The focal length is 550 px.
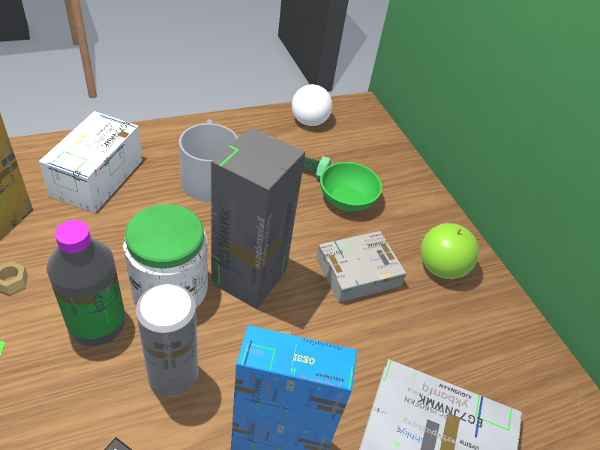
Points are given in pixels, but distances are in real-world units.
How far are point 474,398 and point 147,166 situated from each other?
0.539m

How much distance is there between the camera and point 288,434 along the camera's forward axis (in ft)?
1.631

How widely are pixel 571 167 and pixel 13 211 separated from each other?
0.671 m

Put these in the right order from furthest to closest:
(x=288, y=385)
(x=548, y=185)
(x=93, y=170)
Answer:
(x=93, y=170), (x=548, y=185), (x=288, y=385)

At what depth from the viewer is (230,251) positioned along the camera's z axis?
61.9cm

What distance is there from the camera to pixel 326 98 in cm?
88.5

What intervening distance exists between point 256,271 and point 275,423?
182mm

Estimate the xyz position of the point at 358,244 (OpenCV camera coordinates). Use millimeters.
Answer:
(76, 25, 719)

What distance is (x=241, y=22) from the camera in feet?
8.364

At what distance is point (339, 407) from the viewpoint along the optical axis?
0.442 metres

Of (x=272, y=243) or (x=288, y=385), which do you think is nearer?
(x=288, y=385)

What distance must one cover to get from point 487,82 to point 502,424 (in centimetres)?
42.2

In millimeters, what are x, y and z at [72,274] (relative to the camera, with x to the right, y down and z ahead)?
(-217, 48, 528)

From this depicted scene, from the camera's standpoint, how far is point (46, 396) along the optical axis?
0.567m

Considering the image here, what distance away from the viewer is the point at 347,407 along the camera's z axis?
597mm

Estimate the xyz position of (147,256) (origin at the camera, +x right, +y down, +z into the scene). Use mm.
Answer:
(-157, 33, 568)

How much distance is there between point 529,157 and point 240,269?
378 millimetres

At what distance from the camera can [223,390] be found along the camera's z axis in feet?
1.948

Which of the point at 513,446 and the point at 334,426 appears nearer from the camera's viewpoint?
the point at 334,426

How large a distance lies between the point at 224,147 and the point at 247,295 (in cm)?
24.6

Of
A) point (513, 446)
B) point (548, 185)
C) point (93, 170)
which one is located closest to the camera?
point (513, 446)

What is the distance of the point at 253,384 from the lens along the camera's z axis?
1.446ft

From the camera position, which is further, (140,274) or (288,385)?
(140,274)
